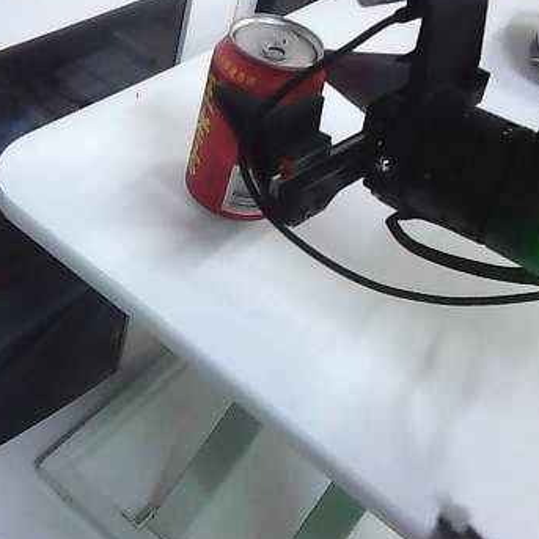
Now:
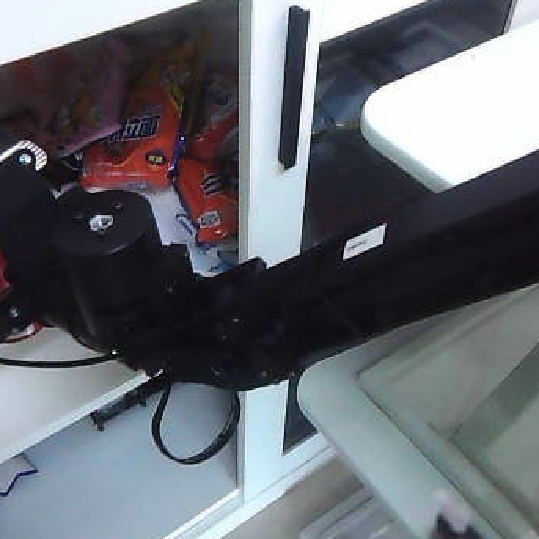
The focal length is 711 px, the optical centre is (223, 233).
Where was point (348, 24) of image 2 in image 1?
out of view
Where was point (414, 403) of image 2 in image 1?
[104, 488]
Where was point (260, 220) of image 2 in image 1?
out of view
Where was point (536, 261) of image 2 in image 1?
moved
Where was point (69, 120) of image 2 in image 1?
out of view
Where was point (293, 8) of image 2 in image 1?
out of view
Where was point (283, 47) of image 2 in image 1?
out of view
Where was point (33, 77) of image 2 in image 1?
out of view
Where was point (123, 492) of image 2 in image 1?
out of view
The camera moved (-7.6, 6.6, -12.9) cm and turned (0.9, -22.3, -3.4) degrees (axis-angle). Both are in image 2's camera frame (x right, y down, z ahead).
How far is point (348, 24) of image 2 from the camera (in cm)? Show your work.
Match in image 1: out of view, so can't triangulate
Depth by eye ≈ 58.5 cm
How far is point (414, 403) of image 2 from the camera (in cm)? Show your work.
Match in image 1: (104, 488)
Lens distortion: small
Corrected for the turn = (104, 488) rotated by (-0.9, 22.3, 3.4) degrees = (369, 503)
Shift in y = 503 - 403 = 100 px
Pixels from centre = 503 - 233 = 270 px
Depth = (focal length * move down - pixels from centre * move ahead) / shift = (711 * 6.6 - 270 * (-12.9)) / 100 = (4692.6 - (-3483)) / 100 = 8175.6 / 100 = 81.8 cm
